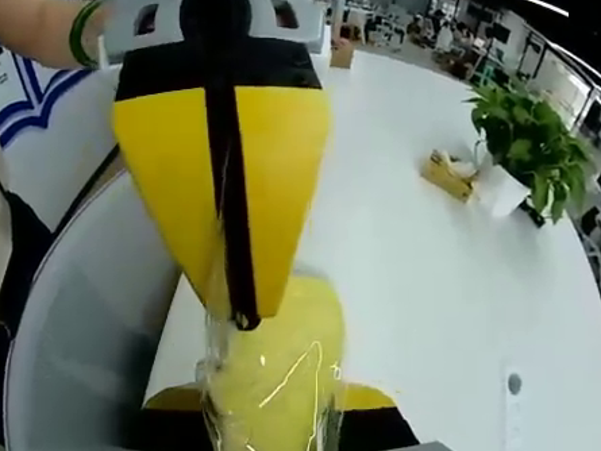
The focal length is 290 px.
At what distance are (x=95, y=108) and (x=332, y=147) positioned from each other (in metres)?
1.704

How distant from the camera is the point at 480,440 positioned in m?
0.283

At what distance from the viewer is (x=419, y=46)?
4.368 meters

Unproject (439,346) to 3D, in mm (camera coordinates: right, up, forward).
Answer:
(227, -183, 386)

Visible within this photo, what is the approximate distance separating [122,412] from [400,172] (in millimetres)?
725

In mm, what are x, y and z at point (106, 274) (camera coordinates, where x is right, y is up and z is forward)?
(-258, -60, 313)

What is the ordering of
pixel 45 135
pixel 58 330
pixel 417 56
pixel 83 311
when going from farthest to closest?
pixel 417 56
pixel 45 135
pixel 83 311
pixel 58 330

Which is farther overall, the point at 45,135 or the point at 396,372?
the point at 45,135

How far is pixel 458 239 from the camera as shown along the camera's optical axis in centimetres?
54.0

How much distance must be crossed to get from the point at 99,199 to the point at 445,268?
57.8 cm

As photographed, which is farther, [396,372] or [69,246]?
[396,372]

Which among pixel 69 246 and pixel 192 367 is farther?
pixel 192 367

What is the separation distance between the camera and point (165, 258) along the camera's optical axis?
16.20 inches

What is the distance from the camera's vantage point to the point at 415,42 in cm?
437.8

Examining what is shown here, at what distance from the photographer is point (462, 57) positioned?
3948mm

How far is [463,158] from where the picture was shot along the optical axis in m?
0.766

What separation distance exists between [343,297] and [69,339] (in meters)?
0.395

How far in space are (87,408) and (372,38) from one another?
5.944m

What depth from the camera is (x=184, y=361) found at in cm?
33.0

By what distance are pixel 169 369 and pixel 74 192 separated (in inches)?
68.67

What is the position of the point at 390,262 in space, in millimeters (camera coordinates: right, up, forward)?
(159, -61, 479)

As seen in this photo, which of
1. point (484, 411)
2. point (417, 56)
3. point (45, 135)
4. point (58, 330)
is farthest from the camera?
point (417, 56)

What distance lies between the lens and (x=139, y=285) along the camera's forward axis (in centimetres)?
36.3
